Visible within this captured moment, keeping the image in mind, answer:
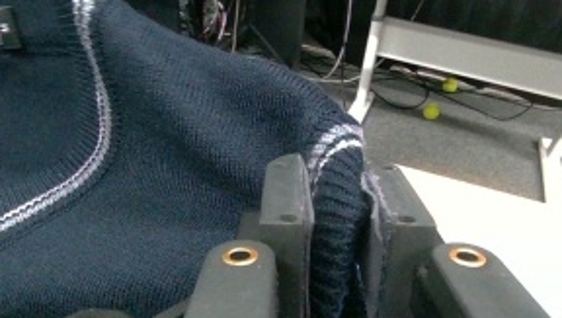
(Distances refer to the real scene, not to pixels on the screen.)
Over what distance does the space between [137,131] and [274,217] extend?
0.111 metres

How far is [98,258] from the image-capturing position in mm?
155

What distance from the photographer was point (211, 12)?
73.81 inches

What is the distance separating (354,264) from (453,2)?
1.743 meters

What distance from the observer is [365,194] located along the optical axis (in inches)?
3.83

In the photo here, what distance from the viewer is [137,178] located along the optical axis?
0.568ft

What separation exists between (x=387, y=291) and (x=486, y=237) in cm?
31.2

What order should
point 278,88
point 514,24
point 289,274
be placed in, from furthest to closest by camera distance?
1. point 514,24
2. point 278,88
3. point 289,274

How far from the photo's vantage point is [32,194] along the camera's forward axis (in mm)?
176

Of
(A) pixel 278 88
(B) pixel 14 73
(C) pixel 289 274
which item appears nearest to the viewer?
(C) pixel 289 274

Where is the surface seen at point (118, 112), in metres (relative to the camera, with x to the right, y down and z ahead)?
(-0.066, -0.019, 0.176)

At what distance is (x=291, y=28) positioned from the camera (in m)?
1.624

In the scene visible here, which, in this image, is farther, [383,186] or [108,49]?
[108,49]

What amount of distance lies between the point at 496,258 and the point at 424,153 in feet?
5.101

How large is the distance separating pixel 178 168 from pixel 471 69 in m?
1.528

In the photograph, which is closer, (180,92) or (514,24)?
(180,92)

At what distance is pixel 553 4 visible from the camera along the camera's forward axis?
57.53 inches

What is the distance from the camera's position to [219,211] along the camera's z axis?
0.527 ft

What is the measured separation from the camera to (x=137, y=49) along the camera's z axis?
171mm

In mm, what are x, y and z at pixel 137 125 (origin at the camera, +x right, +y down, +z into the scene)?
(-57, -13, 173)

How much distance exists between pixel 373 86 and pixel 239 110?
1.822 meters

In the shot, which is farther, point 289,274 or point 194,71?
point 194,71

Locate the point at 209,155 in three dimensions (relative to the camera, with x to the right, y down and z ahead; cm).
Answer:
(-2.6, -0.1, 16.0)
